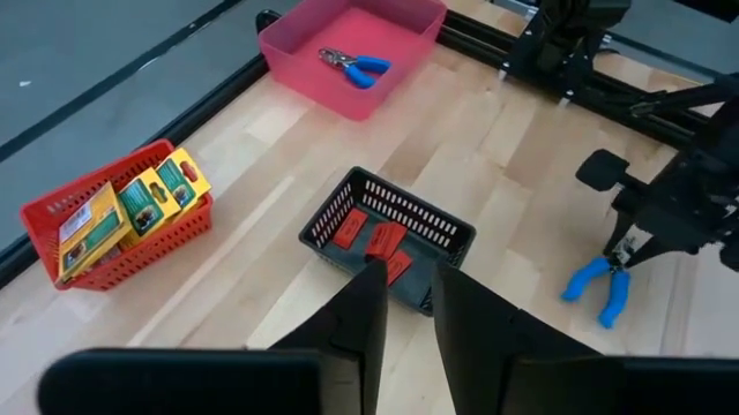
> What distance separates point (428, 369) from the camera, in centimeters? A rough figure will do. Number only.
38
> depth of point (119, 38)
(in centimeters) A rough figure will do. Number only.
194
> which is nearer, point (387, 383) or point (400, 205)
point (387, 383)
